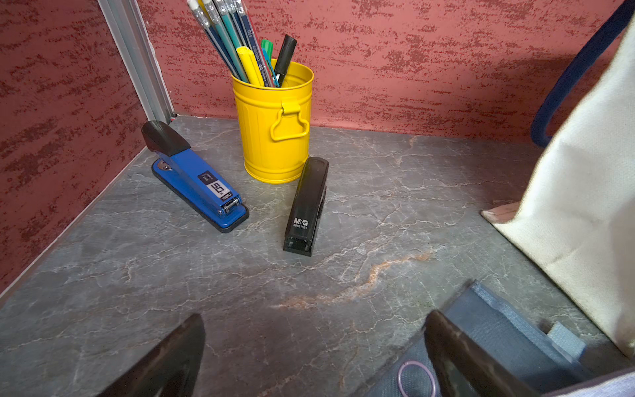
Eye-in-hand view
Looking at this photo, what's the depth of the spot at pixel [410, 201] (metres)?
0.293 metres
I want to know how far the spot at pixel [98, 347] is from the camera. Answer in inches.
6.3 inches
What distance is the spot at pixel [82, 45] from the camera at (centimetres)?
28.5 centimetres
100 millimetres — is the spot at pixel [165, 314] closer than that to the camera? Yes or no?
no
